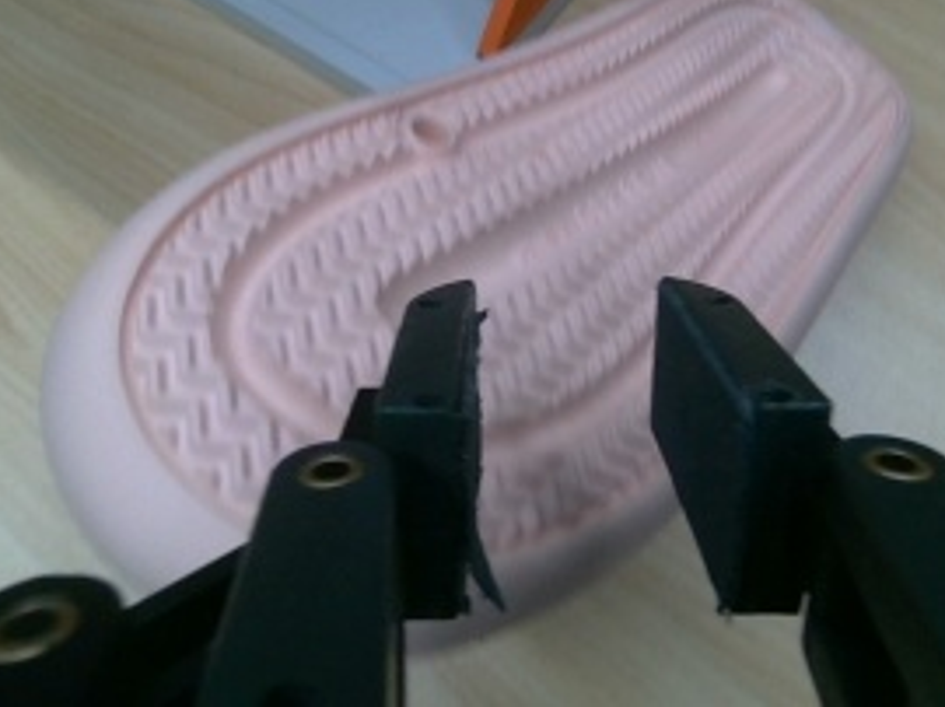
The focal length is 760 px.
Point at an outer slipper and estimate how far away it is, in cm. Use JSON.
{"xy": [670, 141], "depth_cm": 18.4}
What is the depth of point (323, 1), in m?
0.272
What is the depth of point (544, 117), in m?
0.173
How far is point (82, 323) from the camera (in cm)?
12.4
